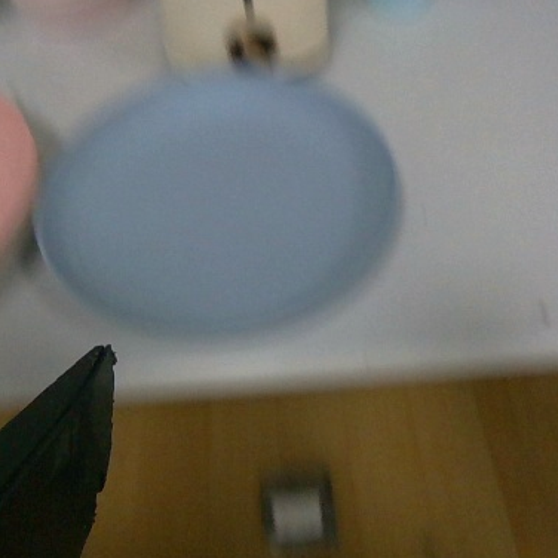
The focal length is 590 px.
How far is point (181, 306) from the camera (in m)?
0.366
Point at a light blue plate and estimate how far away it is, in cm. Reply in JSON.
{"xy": [221, 202], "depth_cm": 43.1}
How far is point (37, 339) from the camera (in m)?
0.354
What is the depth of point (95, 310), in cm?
35.7
